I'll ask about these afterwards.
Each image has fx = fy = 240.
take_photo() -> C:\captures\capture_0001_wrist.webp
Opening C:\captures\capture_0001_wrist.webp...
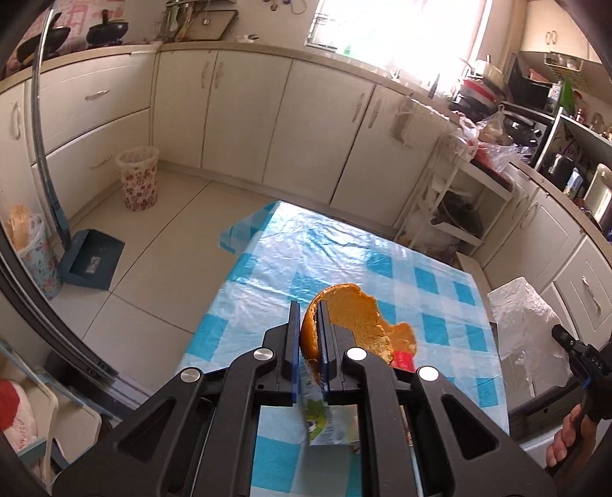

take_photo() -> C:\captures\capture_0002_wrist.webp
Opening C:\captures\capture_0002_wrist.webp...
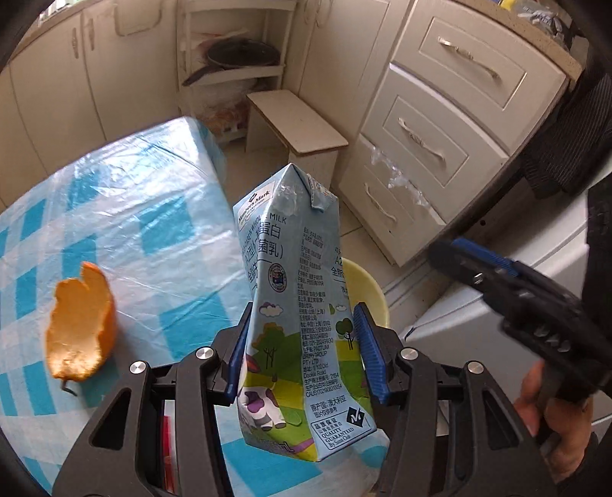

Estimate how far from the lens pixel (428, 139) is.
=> About 0.403 m from the camera.
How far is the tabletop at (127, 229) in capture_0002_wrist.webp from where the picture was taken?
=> About 0.184 m from the camera.
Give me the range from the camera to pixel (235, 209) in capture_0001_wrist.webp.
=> Somewhere near 1.097 m.
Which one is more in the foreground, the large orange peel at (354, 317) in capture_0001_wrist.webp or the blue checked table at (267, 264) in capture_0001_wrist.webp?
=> Looks like the large orange peel.
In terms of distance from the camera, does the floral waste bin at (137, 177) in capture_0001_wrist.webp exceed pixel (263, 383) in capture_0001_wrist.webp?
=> yes
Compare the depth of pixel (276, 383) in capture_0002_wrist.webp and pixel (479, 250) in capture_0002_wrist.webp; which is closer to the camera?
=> Pixel (276, 383) in capture_0002_wrist.webp, I think.
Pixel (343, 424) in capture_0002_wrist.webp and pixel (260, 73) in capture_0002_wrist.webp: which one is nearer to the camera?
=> Pixel (343, 424) in capture_0002_wrist.webp is nearer the lens.
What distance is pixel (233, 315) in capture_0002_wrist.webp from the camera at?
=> Maybe 0.168 m.
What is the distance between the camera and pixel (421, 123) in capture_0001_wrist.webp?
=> About 0.732 m from the camera.
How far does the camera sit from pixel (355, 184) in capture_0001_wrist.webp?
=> 1.086 m or so.
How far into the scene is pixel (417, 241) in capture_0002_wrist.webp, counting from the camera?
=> The depth is 0.544 m.
